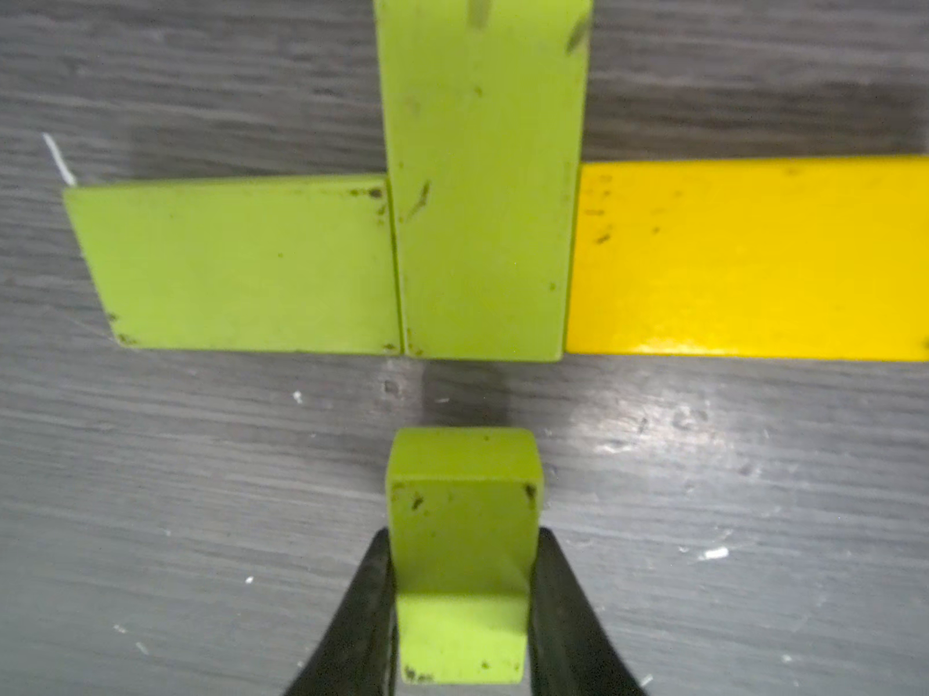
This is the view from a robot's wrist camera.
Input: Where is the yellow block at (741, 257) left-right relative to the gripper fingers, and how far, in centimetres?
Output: Right 4.5 cm
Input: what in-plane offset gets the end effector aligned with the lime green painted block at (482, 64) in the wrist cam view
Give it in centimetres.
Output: Right 0.3 cm and up 9.5 cm
